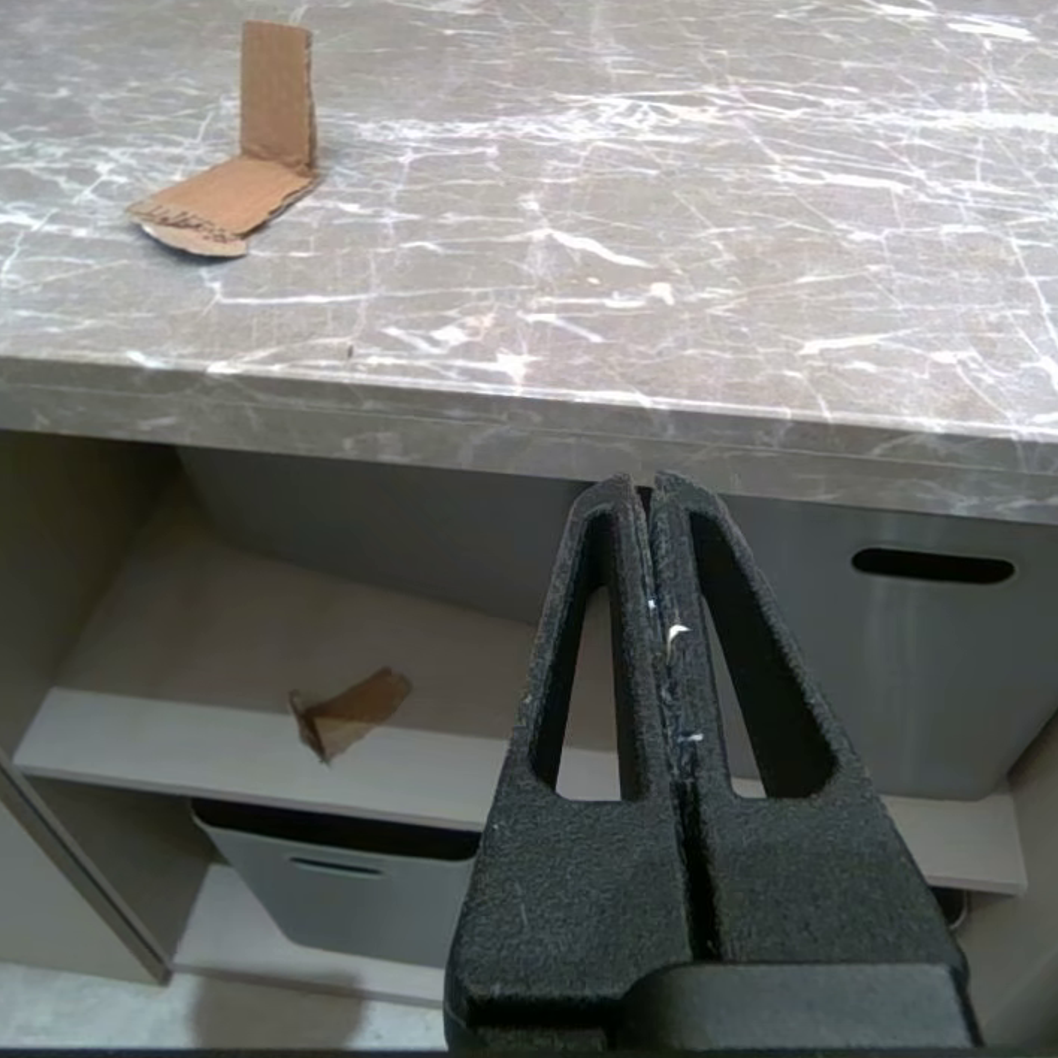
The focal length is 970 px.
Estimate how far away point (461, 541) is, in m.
0.710
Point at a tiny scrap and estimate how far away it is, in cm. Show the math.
Location: (350, 709)
Opposite edges: (300, 731), (410, 694)
Size in pixels = √((410 − 300)² + (731 − 694)²) = 116 px
Actual size ≈ 8.4 cm
Depth = focal length × actual size ÷ size in pixels = 970 × 8.4 ÷ 116 = 70.2 cm
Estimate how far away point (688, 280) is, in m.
0.364
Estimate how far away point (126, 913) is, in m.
0.877
